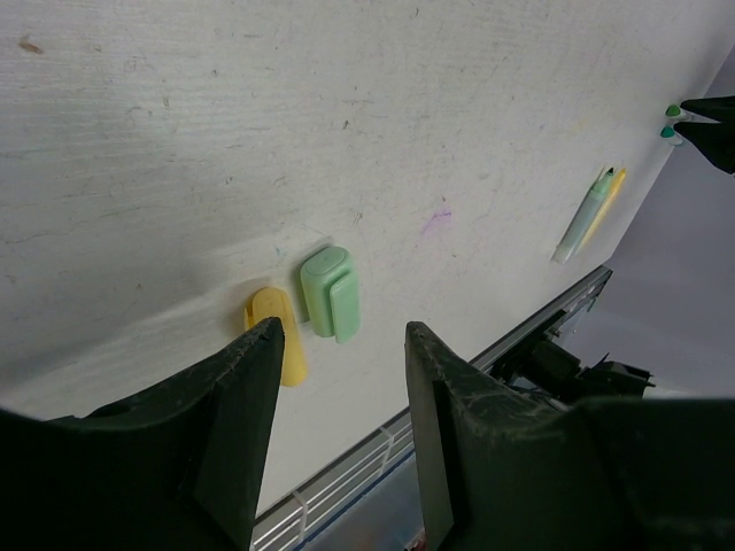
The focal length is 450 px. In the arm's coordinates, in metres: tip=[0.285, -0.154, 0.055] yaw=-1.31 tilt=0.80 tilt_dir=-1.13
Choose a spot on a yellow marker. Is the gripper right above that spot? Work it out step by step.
Yellow marker: at (271, 303)
Where the gripper would land: (265, 270)
Gap right in the picture ~ -0.006 m
Gap up in the picture ~ -0.006 m
Picture right, in the arm's axes = (cos(yaw), sin(yaw)) = (cos(-1.31), sin(-1.31)) = (0.258, -0.966)
Picture up, in the arm's axes = (-sin(yaw), cos(yaw)) = (0.966, 0.258)
Move = gap right * picture right + gap up * picture up = -0.006 * (0.258, -0.966) + (-0.006) * (0.966, 0.258) = (-0.007, 0.004) m
Target = tip + move = (0.285, -0.154) + (-0.007, 0.004) = (0.278, -0.150) m
Distance to move = sqrt((-0.007)**2 + 0.004**2) = 0.008 m
Lined up (within 0.02 m)? 0.008 < 0.02, so yes
